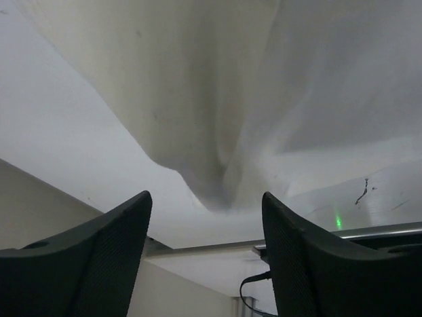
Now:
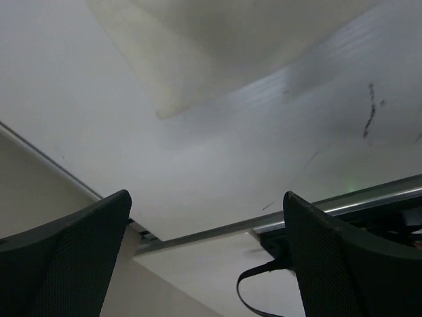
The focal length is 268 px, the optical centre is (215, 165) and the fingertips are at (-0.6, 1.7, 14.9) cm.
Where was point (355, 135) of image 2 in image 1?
[349, 202]
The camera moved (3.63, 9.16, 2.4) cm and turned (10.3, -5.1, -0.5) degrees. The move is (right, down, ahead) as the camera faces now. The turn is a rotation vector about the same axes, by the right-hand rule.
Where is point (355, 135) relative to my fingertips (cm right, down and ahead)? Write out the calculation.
Match in image 1: (349, 202)
Lens distortion: small
Without the rotation = (349, 202) rotated by (-10.3, 5.1, 0.5) degrees = (387, 258)
Shift in y = 258 − 135 = 123 px
Pixels from centre = 258 − 165 = 93 px
Depth = (focal length × move down − pixels from centre × move ahead) ÷ shift = (268 × 9.16 − 93 × 2.4) ÷ 123 = (2454.88 − 223.2) ÷ 123 = 2231.68 ÷ 123 = 18.1 cm
Right of the camera = (x − centre x) × depth ÷ focal length = (355 − 215) × 18.1 ÷ 268 = 9.5 cm
Down from the camera = (y − centre y) × depth ÷ focal length = (135 − 165) × 18.1 ÷ 268 = -2.0 cm
Offset = (right, down, depth) − fingertips = (9.5, -2.0, 18.1) − (-0.6, 1.7, 14.9) = (10.1, -3.7, 3.2) cm
Between the fingers? no
